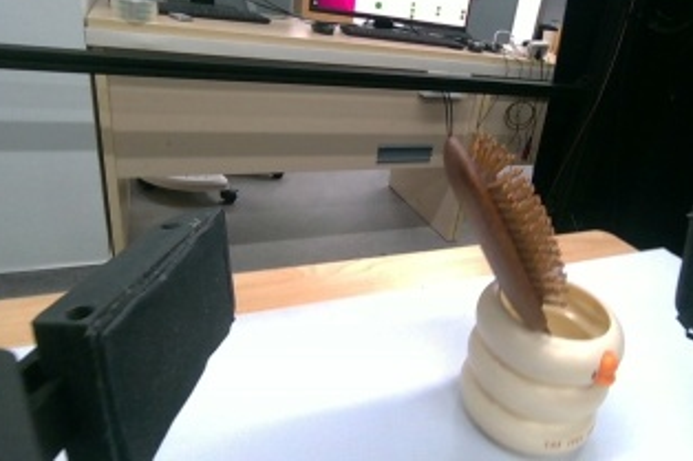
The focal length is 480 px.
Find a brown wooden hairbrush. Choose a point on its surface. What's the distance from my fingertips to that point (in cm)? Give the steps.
Where the fingertips would meet: at (443, 228), depth ≈ 11.4 cm
Brown wooden hairbrush: at (493, 190), depth ≈ 26.2 cm
Forward = object depth - fingertip depth = 26.2 - 11.4 = 14.8 cm
Right of the fingertips ≈ 4.0 cm
Down from the fingertips ≈ -1.1 cm
Straight-line distance = √(forward² + right² + down²) = √(14.8² + 4.0² + (-1.1)²) = 15.4 cm
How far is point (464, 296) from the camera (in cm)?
50.5
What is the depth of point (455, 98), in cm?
165.7
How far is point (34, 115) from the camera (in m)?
1.147
